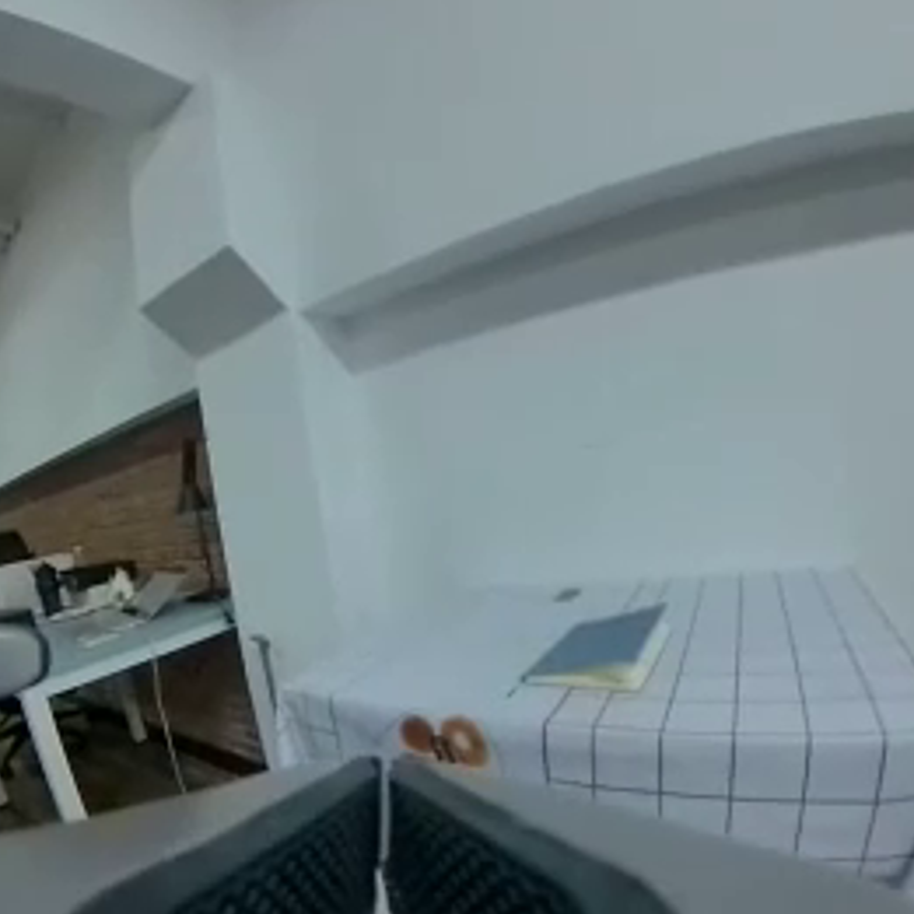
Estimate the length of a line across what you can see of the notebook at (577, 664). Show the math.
True size ~ 17.3 cm
Endpoints: (526, 677), (662, 643)
Size in the image = sqrt((662 - 526)**2 + (677 - 643)**2) = 140 px
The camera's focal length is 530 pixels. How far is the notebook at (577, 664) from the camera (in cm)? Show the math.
Depth = focal length * true size / size in the image = 530 * 17.3 / 140 = 65.5 cm
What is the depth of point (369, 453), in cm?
133.1
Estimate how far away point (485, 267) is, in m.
1.101
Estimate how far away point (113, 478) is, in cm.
211.2
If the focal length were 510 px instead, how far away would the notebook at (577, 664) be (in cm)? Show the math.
Depth = focal length * true size / size in the image = 510 * 17.3 / 140 = 63.0 cm
